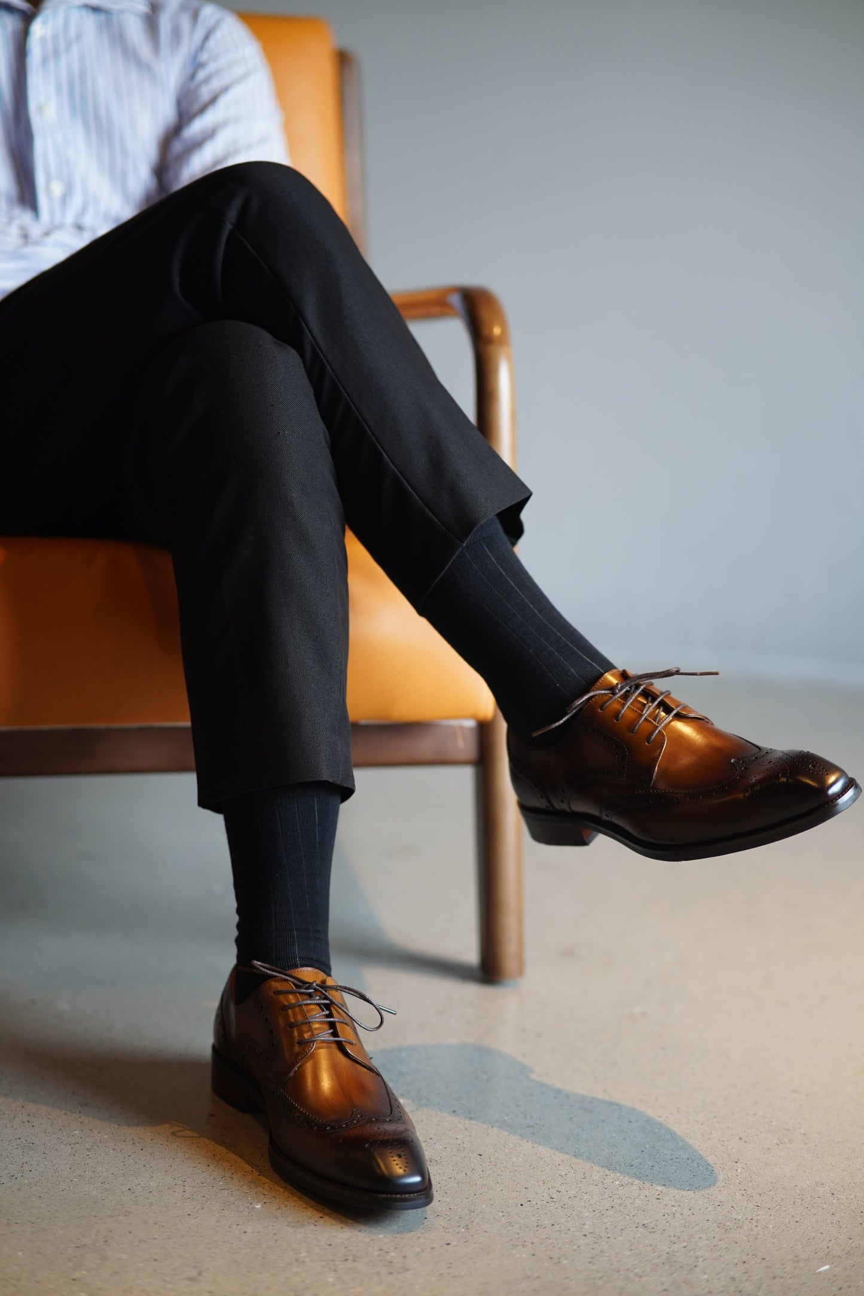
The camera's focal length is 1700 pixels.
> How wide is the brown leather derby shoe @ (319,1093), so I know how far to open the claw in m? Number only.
0.12
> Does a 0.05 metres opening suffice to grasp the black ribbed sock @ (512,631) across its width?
no
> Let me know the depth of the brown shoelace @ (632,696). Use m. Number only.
1.31
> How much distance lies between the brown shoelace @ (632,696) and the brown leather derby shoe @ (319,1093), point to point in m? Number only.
0.38
